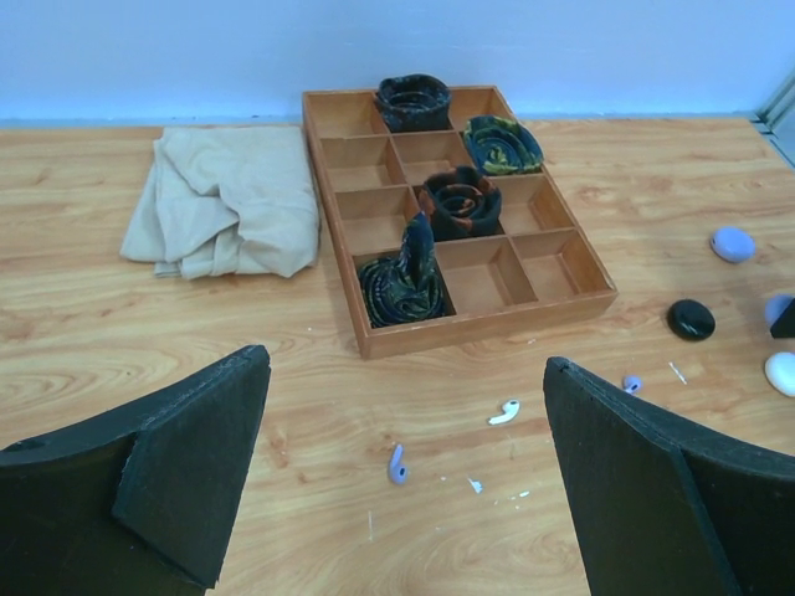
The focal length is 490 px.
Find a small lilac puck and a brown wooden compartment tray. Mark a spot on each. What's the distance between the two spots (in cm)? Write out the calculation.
Small lilac puck: at (733, 245), depth ≈ 59.1 cm
Brown wooden compartment tray: at (548, 266), depth ≈ 54.8 cm
Difference across the image ≈ 24.5 cm
Depth difference = 59.1 - 54.8 = 4.3 cm
Straight-line distance = sqrt(difference across the image^2 + depth difference^2) = sqrt(24.5^2 + 4.3^2) = 24.9 cm
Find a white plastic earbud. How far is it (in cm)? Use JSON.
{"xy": [512, 406], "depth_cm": 44.3}
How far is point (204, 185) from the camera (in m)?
0.511
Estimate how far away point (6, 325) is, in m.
0.426
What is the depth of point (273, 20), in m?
0.547
